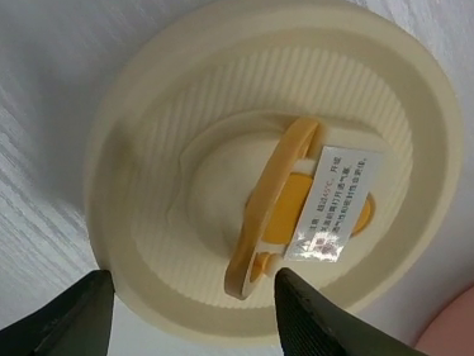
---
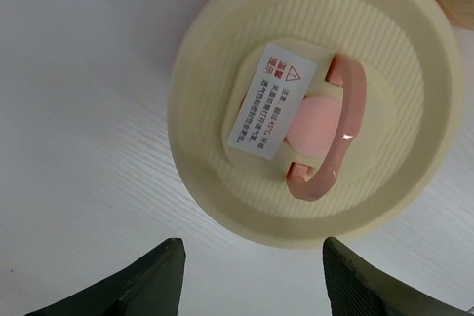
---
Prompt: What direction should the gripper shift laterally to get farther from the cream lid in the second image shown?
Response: left

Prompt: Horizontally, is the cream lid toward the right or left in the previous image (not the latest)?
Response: left

